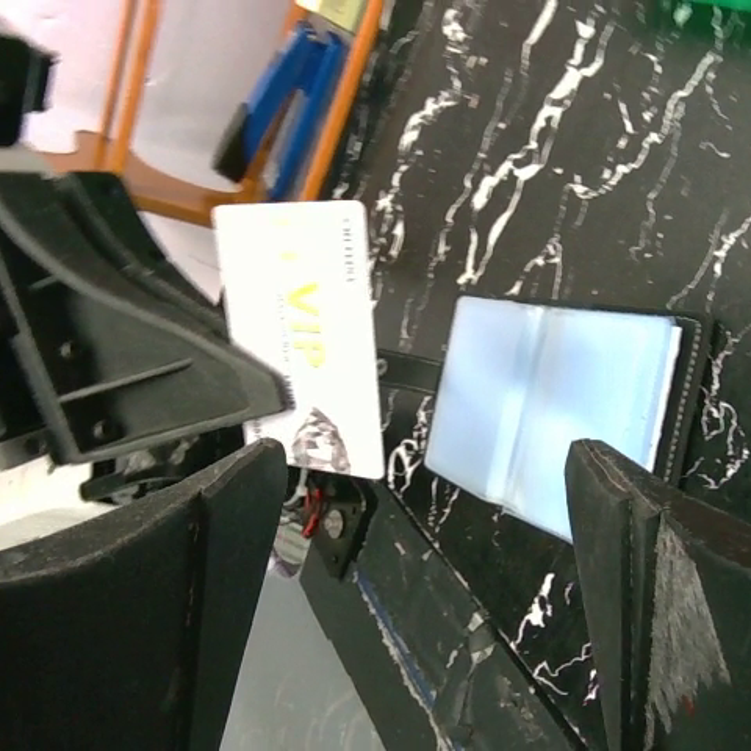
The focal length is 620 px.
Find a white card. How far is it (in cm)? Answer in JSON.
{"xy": [294, 274], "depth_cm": 18.1}
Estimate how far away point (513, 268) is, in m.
0.319
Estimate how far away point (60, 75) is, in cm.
52.7
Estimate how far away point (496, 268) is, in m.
0.330
